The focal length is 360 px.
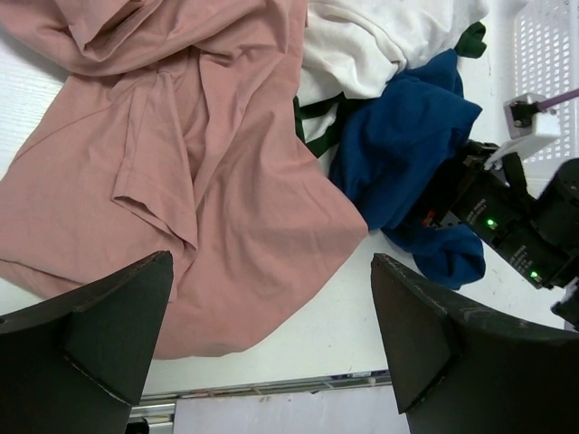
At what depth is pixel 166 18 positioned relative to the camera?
28.2 cm

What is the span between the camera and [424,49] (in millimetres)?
378

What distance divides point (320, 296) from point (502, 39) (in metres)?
0.531

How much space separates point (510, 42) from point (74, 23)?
65.1 cm

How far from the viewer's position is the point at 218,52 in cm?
30.0

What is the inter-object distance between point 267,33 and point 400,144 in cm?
16.7

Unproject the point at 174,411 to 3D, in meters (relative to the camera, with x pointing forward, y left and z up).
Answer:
(0.344, 0.106, -0.187)

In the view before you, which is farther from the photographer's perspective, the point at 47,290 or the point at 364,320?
the point at 364,320

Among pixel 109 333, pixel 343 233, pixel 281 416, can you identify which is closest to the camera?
pixel 109 333

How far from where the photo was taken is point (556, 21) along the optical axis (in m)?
0.530

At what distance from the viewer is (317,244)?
0.349 m

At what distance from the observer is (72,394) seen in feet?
0.268

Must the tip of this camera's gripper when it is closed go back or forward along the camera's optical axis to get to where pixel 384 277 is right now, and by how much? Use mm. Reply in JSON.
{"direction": "back", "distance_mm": 21}

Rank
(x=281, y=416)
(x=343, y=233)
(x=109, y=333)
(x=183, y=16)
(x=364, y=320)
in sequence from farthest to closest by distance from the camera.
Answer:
(x=364, y=320) > (x=281, y=416) > (x=343, y=233) > (x=183, y=16) > (x=109, y=333)

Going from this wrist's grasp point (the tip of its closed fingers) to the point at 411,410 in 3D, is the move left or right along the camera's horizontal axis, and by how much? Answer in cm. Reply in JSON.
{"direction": "right", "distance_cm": 4.3}

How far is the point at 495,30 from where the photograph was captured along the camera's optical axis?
576 millimetres

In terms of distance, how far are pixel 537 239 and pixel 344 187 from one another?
0.181 meters

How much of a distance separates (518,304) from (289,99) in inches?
21.89

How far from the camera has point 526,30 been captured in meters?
0.576

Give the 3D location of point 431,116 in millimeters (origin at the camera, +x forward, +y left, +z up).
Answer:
(358, -151, 106)

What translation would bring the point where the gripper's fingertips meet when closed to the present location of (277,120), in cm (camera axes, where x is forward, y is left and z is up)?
(15.2, -0.1, 10.1)

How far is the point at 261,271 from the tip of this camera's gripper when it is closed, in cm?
20.0

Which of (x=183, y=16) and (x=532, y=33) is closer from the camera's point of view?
(x=183, y=16)

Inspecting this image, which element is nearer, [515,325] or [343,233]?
[515,325]

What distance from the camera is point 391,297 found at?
0.121 meters

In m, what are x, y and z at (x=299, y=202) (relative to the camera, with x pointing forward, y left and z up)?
(0.321, -0.016, 0.016)

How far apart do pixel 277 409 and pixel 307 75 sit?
35.9cm
